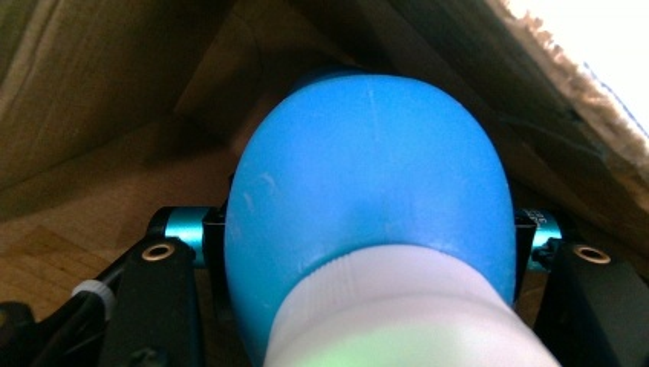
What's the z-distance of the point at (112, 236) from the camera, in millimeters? 84 mm
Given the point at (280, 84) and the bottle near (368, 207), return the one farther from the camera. the point at (280, 84)
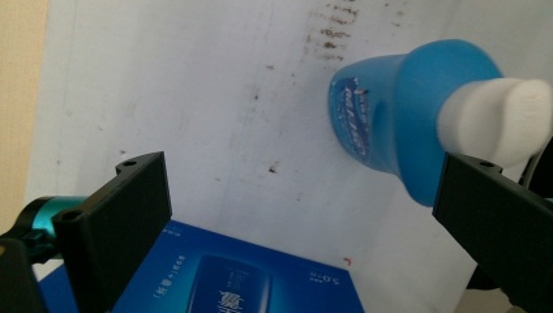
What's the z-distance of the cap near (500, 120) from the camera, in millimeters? 92 mm
